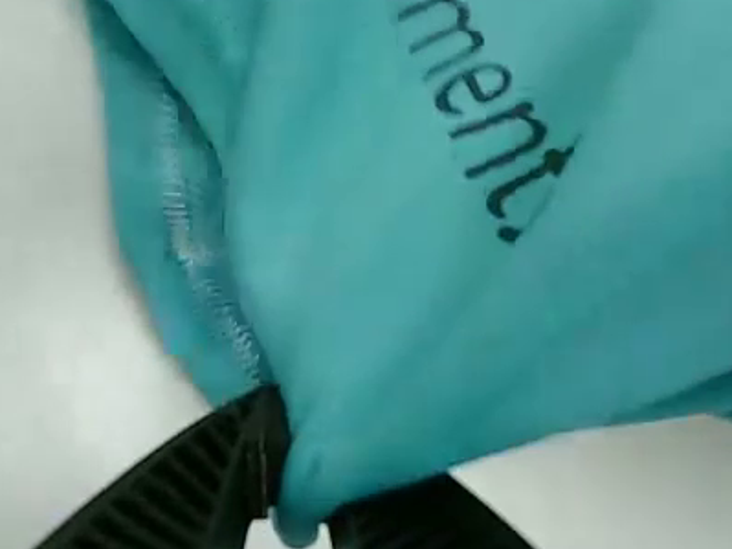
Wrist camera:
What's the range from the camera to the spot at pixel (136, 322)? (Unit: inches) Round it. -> About 9 inches.
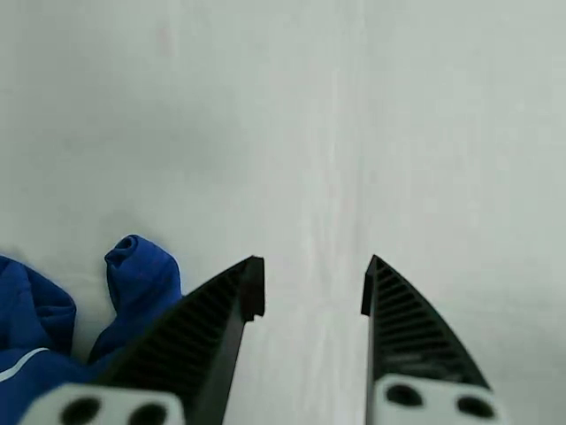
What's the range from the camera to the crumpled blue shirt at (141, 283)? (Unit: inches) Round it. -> About 9 inches.
